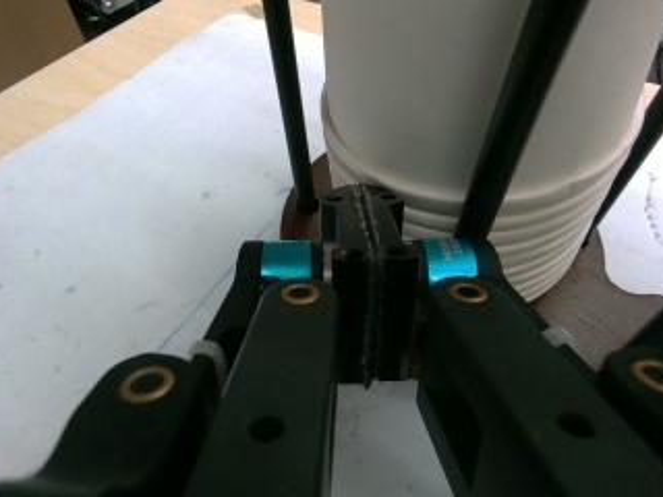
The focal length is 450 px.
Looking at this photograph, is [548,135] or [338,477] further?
[338,477]

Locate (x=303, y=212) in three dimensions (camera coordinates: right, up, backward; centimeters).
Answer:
(-1.0, 1.3, -16.7)

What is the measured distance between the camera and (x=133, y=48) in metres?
0.290

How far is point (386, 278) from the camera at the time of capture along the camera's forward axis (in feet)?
0.259

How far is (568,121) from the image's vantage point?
89 millimetres

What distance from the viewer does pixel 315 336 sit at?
6.1 centimetres

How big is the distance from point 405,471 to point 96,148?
18.6 cm

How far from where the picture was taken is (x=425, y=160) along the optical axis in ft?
0.308

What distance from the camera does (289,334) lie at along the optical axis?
0.199 feet

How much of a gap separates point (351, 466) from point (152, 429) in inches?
3.26

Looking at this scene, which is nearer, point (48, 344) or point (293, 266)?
point (293, 266)

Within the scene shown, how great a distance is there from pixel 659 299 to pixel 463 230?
0.104m

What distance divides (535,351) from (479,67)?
0.169 feet

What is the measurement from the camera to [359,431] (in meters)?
0.124

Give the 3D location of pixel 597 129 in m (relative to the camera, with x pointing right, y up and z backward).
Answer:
(0.053, 0.024, -0.090)

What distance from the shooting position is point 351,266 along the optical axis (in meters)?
0.079

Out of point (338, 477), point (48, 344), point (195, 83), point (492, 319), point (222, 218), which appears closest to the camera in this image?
point (492, 319)
